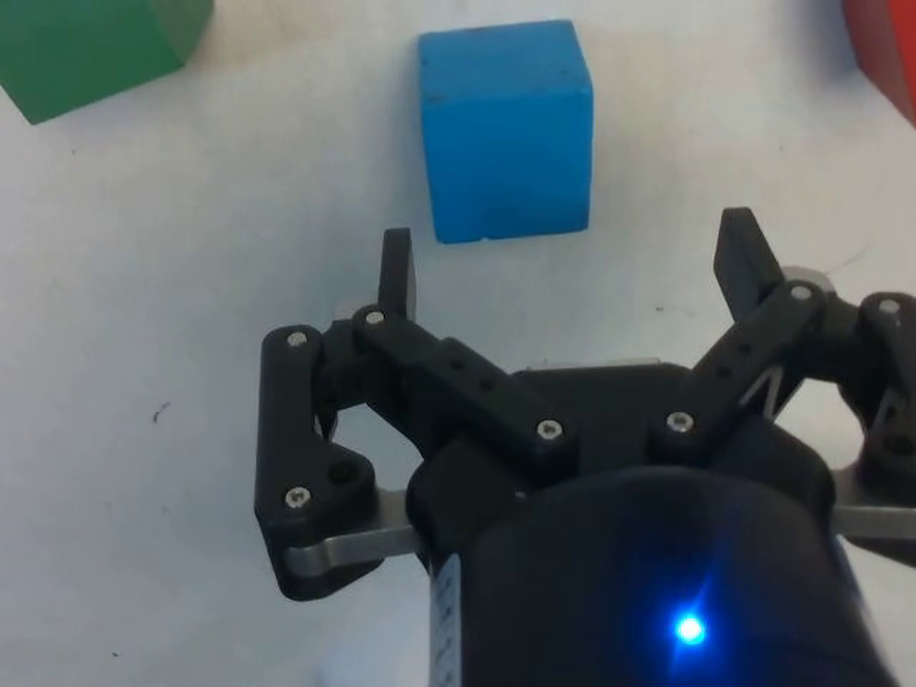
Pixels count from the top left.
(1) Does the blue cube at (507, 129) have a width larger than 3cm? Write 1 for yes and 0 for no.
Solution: 1
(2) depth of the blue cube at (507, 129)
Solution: 25.2cm
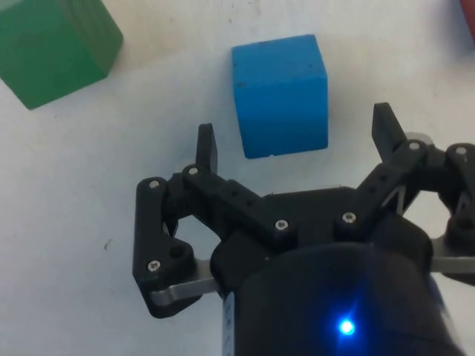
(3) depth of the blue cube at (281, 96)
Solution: 23.8cm
